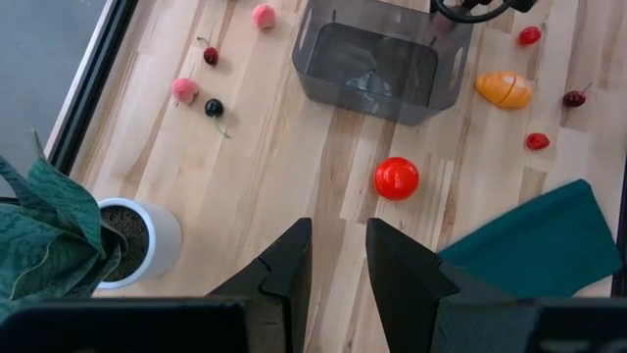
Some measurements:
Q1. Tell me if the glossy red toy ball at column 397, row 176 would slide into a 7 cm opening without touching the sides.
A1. Yes.

